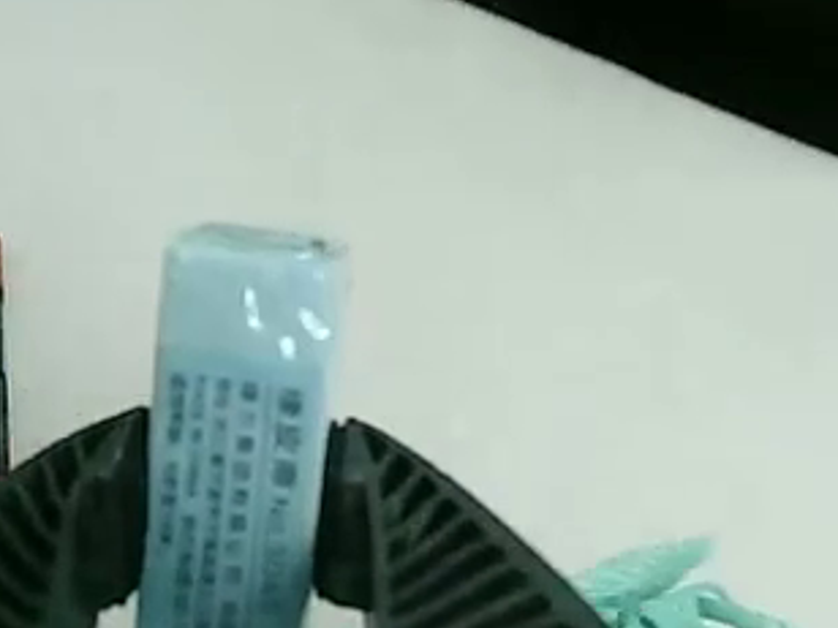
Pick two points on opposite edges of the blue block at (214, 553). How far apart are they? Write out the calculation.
True size ≈ 1.9 cm
Opposite edges: (144, 547), (312, 563)
Apparent size = √((312 − 144)² + (563 − 547)²) = 169 px
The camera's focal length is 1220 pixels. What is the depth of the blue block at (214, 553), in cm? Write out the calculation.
Depth = focal length × true size ÷ apparent size = 1220 × 1.9 ÷ 169 = 13.7 cm
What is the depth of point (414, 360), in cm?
40.5
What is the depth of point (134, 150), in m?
0.453
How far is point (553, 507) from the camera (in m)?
0.376
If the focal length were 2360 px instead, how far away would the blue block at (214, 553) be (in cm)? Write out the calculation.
Depth = focal length × true size ÷ apparent size = 2360 × 1.9 ÷ 169 = 26.5 cm
